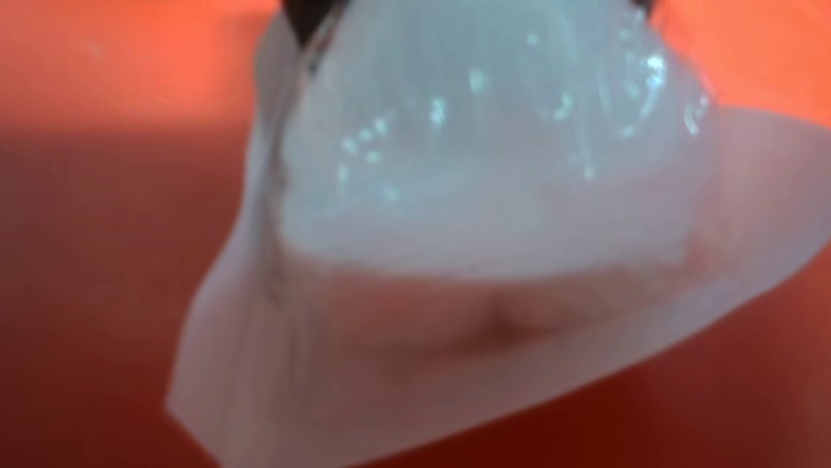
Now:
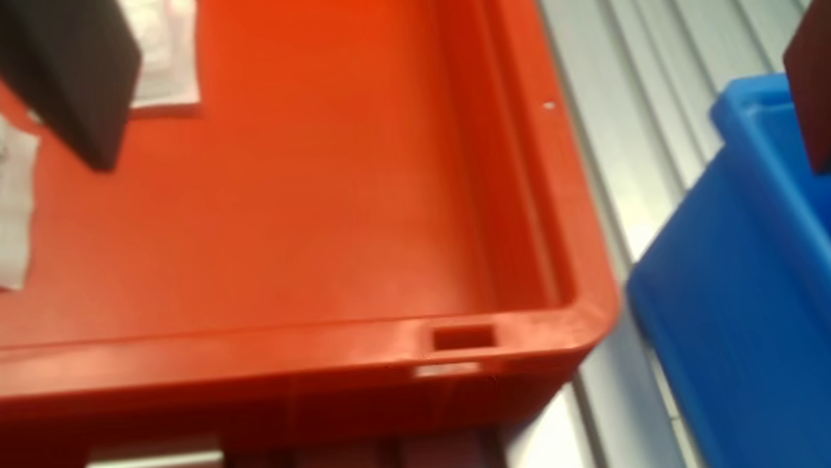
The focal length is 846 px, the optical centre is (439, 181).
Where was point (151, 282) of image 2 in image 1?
out of view
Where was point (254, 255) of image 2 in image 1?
out of view
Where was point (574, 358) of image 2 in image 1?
out of view
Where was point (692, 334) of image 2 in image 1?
out of view
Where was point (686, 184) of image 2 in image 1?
out of view
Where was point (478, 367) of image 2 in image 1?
out of view
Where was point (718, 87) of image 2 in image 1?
out of view
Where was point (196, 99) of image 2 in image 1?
out of view
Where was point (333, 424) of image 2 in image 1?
out of view
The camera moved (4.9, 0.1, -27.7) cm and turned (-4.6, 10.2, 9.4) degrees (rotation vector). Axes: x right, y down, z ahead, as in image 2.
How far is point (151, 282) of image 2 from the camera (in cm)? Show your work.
Match in image 1: out of view, so can't triangulate
Depth by eye: about 34.2 cm
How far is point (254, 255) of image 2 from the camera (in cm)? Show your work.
Match in image 1: out of view, so can't triangulate
Depth by eye: about 35.5 cm
